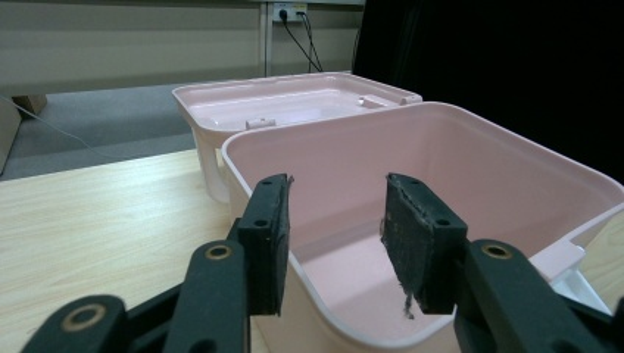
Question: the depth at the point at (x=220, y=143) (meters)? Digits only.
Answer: 0.227

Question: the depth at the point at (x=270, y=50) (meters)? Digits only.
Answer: 1.521

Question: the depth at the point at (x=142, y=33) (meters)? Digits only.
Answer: 1.249

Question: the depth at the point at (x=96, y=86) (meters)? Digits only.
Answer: 1.290

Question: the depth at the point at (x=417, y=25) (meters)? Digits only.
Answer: 1.210

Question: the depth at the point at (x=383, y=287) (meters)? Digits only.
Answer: 0.262

